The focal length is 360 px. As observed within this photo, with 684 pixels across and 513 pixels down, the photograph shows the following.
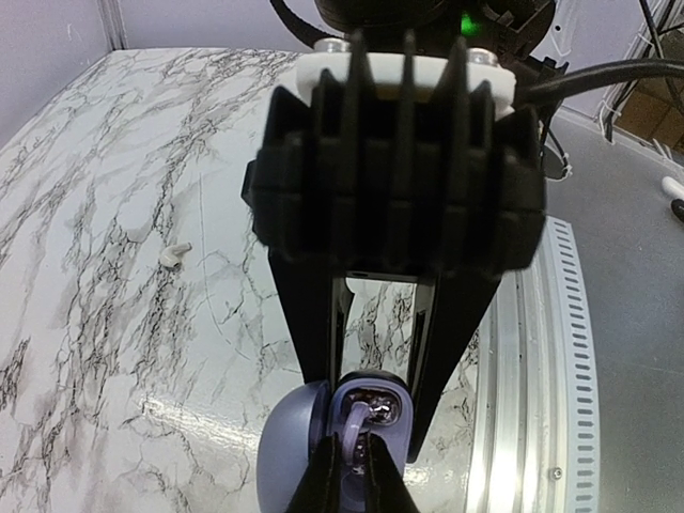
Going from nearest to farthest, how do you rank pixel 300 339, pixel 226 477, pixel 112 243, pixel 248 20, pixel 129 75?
pixel 300 339, pixel 226 477, pixel 112 243, pixel 129 75, pixel 248 20

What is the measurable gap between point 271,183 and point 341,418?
8.8 centimetres

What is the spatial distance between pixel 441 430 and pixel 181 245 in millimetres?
266

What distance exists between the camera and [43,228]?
0.298 meters

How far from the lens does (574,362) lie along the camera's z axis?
275 mm

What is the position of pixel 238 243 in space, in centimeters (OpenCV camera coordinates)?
(-9.7, -1.9, 31.1)

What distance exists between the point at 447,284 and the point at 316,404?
0.169ft

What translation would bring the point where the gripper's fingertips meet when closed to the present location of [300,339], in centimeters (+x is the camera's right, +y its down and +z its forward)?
(-1.6, -3.0, 1.8)

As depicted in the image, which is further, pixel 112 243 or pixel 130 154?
pixel 130 154

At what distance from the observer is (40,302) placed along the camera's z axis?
0.252m

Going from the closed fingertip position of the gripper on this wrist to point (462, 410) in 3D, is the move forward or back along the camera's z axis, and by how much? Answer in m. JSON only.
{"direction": "forward", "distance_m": 0.152}

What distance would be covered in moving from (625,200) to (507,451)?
1.375 ft

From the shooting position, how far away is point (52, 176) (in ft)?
1.117

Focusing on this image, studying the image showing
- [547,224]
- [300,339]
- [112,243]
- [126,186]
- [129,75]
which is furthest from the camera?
[129,75]

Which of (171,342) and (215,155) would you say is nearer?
(171,342)

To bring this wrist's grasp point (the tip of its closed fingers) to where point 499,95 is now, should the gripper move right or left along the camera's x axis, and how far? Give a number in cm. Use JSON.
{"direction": "right", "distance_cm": 2.1}

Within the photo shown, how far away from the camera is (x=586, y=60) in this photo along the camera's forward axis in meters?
0.468

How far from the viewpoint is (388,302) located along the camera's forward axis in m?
0.290

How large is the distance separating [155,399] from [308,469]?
209 mm

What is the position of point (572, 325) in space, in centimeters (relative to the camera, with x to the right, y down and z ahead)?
(21.4, 5.9, 29.7)

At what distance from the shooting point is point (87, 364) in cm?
23.1

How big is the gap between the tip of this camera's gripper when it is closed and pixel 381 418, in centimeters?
1.5

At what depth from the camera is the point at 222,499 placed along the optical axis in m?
0.195

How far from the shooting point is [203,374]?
0.796 ft

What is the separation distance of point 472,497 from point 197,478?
7.56 inches

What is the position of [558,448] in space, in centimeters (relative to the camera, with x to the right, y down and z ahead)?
(16.9, 14.8, 23.1)

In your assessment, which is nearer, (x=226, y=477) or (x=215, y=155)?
(x=226, y=477)
